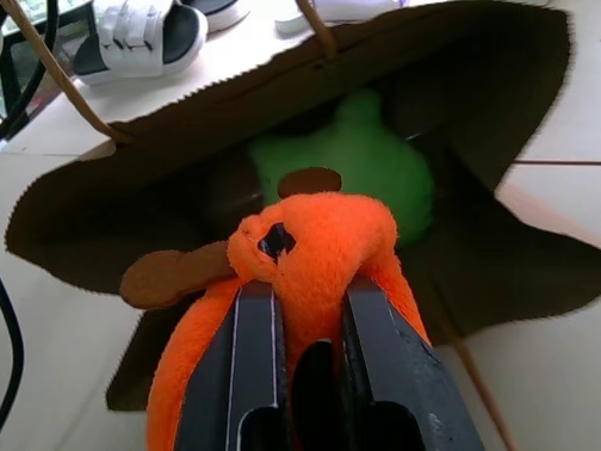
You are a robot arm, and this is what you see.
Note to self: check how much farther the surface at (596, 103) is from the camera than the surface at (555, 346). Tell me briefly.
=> Looks like 9.5 cm.
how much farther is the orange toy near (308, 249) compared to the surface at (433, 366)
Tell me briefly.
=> It's 2.2 cm deeper.
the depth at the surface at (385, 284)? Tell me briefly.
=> It's roughly 10.1 cm from the lens.
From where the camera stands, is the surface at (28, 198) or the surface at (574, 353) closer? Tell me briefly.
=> Looks like the surface at (28, 198).
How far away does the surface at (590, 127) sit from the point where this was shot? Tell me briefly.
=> 28.1 cm.
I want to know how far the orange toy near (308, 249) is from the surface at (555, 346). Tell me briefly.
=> Somewhere around 15.4 cm.
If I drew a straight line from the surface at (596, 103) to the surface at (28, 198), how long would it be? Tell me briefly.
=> Around 30.6 cm.
